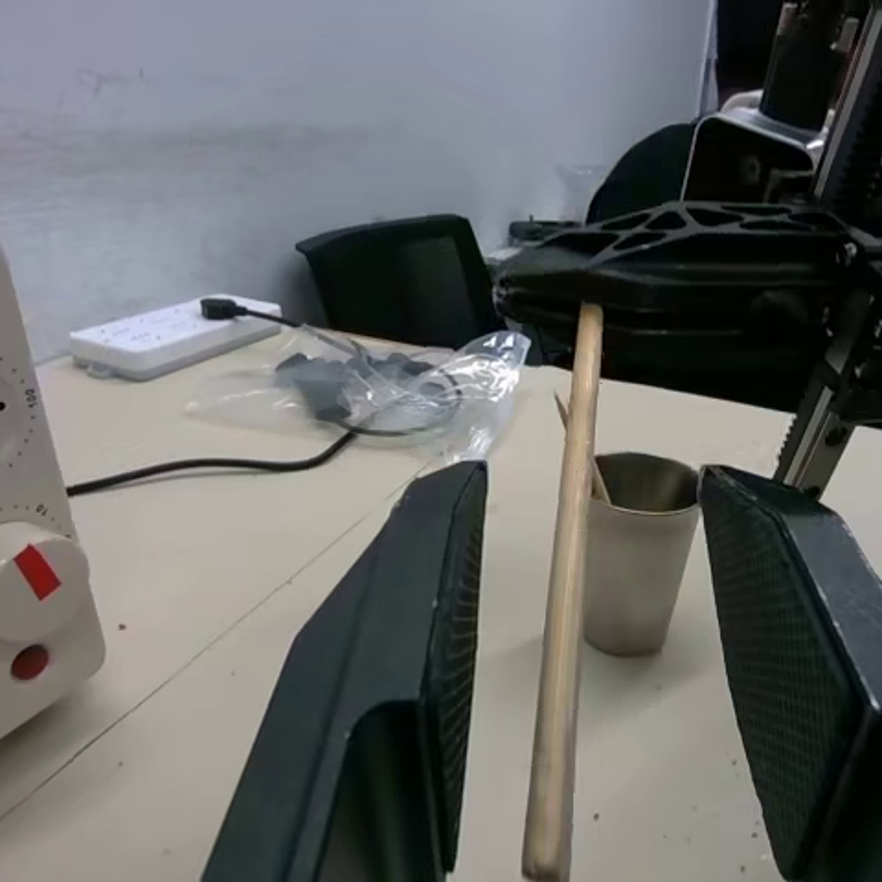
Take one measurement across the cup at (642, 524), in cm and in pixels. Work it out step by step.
True size ≈ 9.6 cm
Edge pixels: (630, 655), (649, 454)
Apparent size = √((649 - 630)² + (655 - 454)²) = 202 px
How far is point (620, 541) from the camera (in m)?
0.31
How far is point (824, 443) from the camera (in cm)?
16.3
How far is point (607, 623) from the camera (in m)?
0.33
